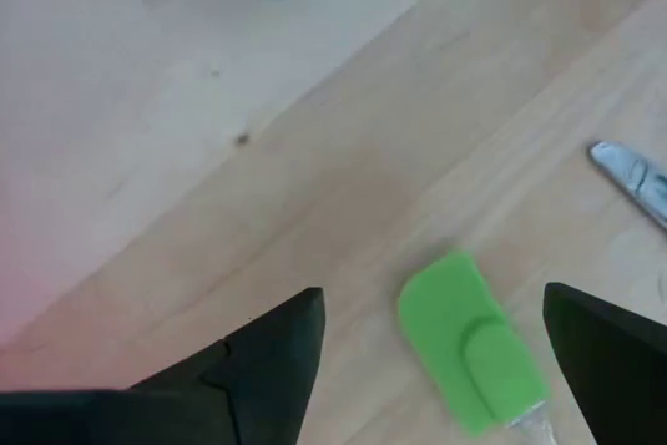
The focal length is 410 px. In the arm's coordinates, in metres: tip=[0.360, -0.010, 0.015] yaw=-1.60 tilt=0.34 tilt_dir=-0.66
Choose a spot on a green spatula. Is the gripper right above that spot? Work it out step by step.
Green spatula: pixel (469, 345)
Where the gripper would land: (415, 285)
Error right in the picture ≈ 0.018 m
Error up in the picture ≈ -0.020 m
Picture right, in the arm's axes = (cos(yaw), sin(yaw)) = (cos(-1.60), sin(-1.60)) = (-0.029, -1.000)
Picture up, in the arm's axes = (-sin(yaw), cos(yaw)) = (1.000, -0.029)
Move = error right × picture right + error up × picture up = 0.018 × (-0.029, -1.000) + (-0.020) × (1.000, -0.029) = (-0.021, -0.017) m
Target = tip + move = (0.360, -0.010) + (-0.021, -0.017) = (0.339, -0.027) m
Length of the move = √((-0.021)² + (-0.017)²) = 0.027 m
Lined up (within 0.02 m)? 0.027 ≥ 0.02, so no
